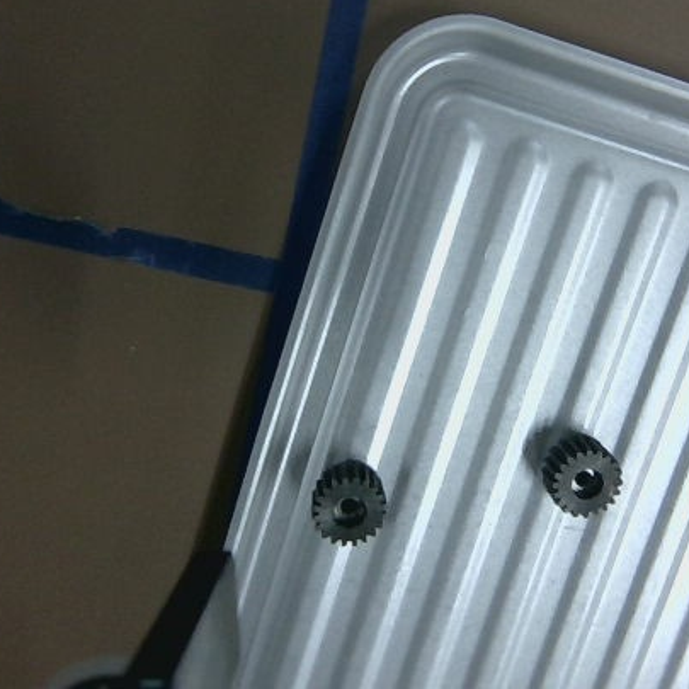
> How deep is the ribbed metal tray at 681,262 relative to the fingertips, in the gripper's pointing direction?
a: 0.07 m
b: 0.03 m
a: 0.07 m
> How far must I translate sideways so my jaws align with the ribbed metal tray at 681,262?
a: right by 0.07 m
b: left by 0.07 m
a: right by 0.07 m
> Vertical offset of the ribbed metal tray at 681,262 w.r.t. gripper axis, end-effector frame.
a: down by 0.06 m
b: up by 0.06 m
b: up by 0.06 m
